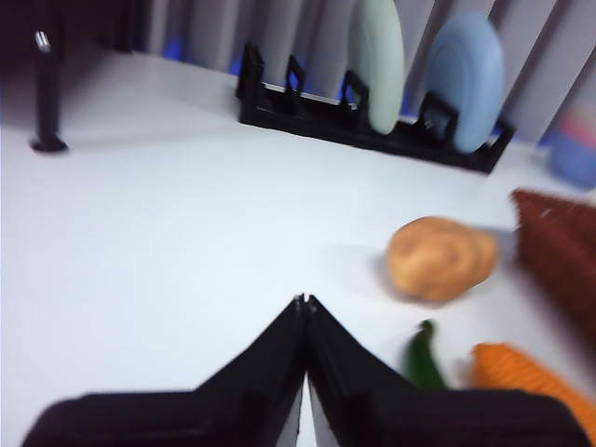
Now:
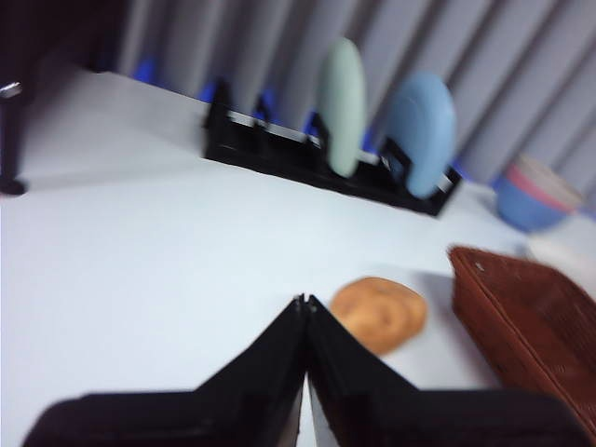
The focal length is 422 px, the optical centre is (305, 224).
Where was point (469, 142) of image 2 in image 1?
[516, 98]
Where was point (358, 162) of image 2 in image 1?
[399, 123]
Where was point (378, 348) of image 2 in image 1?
[443, 291]
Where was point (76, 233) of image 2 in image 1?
[115, 190]
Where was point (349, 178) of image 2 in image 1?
[392, 136]
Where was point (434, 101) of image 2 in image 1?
[480, 41]
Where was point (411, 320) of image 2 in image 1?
[480, 260]
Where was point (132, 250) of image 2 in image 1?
[173, 206]
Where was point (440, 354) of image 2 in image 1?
[512, 303]
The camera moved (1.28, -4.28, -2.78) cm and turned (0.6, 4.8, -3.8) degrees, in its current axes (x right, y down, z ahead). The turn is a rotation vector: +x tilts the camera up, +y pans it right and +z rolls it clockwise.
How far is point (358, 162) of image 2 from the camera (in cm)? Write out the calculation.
Same point in image 1: (399, 123)
Lens distortion: small
With the camera's turn undone = (399, 123) rotated by (-0.6, -4.8, 3.8) degrees = (369, 134)
Shift in y = 134 - 162 = -28 px
Pixels from centre = 134 - 224 = -90 px
Depth = (focal length * move down - pixels from centre * move ahead) / shift = (422 * (-4.28) - (-90) * (-2.78)) / (-28) = (-1806.16 - 250.2) / (-28) = -2056.36 / (-28) = 73.4 cm
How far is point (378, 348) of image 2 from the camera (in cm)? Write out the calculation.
Same point in image 1: (443, 291)
Lens distortion: small
With the camera's turn undone = (443, 291) rotated by (-0.6, -4.8, 3.8) degrees = (400, 302)
Shift in y = 302 - 348 = -46 px
Pixels from centre = 302 - 224 = 78 px
Depth = (focal length * move down - pixels from centre * move ahead) / shift = (422 * (-4.28) - 78 * (-2.78)) / (-46) = (-1806.16 - (-216.84)) / (-46) = -1589.32 / (-46) = 34.6 cm
